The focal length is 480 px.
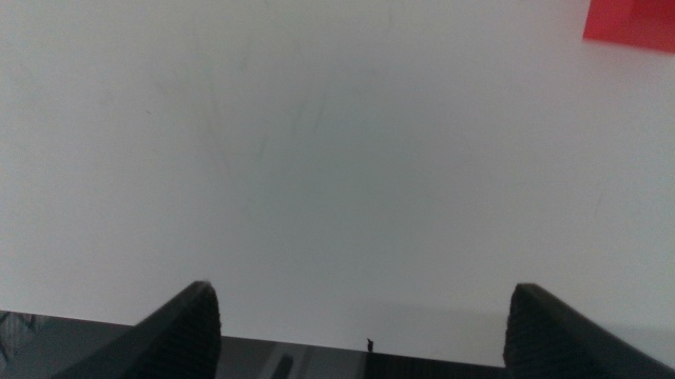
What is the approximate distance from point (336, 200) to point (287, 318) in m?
0.08

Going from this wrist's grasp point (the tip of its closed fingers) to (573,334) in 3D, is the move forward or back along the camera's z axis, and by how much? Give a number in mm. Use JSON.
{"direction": "back", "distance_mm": 29}

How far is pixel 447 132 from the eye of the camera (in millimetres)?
264

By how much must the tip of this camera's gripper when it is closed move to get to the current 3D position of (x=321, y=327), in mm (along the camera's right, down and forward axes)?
(-13, 49, 166)

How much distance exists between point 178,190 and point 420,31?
0.17 meters

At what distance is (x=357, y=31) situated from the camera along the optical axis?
0.26 meters

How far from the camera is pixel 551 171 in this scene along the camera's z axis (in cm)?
26.1

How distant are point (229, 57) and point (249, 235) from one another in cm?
10.3

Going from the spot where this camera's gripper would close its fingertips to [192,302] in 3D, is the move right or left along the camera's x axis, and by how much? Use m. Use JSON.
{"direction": "left", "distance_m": 0.037}

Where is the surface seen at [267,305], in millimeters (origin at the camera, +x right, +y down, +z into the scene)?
(-38, 69, 287)

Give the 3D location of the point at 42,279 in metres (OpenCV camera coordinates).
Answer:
(-0.179, 0.055, 0.298)

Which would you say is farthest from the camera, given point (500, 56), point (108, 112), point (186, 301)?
point (108, 112)

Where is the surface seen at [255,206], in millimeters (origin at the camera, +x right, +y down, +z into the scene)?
(-44, 9, 280)

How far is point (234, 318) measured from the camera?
0.949 feet

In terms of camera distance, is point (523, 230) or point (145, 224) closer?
point (523, 230)

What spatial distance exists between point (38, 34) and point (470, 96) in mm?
250

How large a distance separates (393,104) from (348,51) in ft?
0.13

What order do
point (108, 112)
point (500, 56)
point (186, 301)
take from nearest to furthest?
1. point (186, 301)
2. point (500, 56)
3. point (108, 112)

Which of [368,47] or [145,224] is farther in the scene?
[145,224]

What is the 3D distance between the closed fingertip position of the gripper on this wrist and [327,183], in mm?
161

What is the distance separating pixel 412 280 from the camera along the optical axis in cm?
27.7

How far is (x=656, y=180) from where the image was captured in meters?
0.26

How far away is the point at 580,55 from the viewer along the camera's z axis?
25.2 cm

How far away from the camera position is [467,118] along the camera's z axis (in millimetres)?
262

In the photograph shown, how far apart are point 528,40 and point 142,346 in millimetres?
243

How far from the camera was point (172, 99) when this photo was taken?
10.81 inches

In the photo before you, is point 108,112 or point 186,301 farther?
point 108,112
